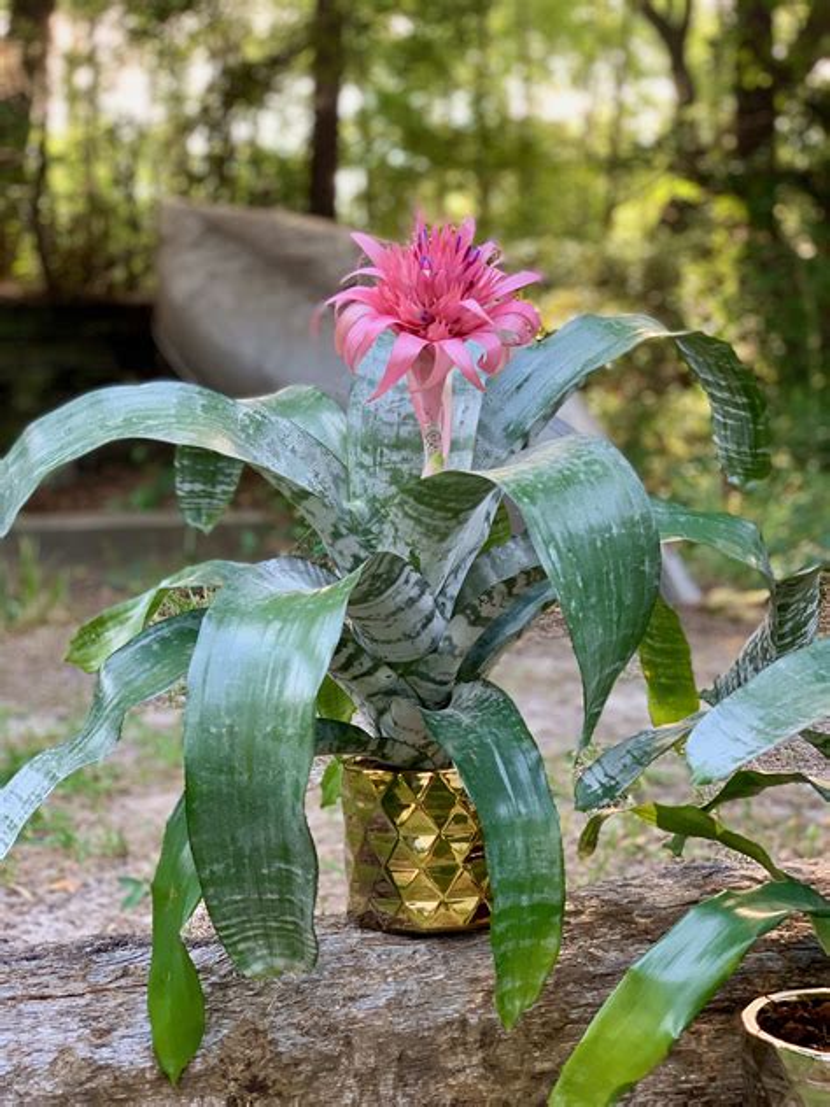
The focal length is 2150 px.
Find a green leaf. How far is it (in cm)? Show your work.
Position in the image: (261, 757)
Edges: (247, 974), (268, 564)
Apparent span = sqrt((268 - 247)^2 + (974 - 564)^2) = 411 px
Physical span ≈ 29.0 cm
Depth = focal length * physical span / apparent span = 2150 * 29.0 / 411 = 151.7 cm
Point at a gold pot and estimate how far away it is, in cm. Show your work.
Position in the image: (412, 852)
Edges: (372, 762), (447, 932)
Apparent span = sqrt((447 - 372)^2 + (932 - 762)^2) = 186 px
Physical span ≈ 15.6 cm
Depth = focal length * physical span / apparent span = 2150 * 15.6 / 186 = 180.3 cm
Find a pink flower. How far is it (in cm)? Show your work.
Position in the image: (435, 317)
Edges: (428, 454), (445, 226)
Apparent span = sqrt((445 - 428)^2 + (454 - 226)^2) = 229 px
Physical span ≈ 17.5 cm
Depth = focal length * physical span / apparent span = 2150 * 17.5 / 229 = 164.3 cm
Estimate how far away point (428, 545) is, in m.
1.71
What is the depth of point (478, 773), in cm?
163.9
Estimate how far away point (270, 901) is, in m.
1.53
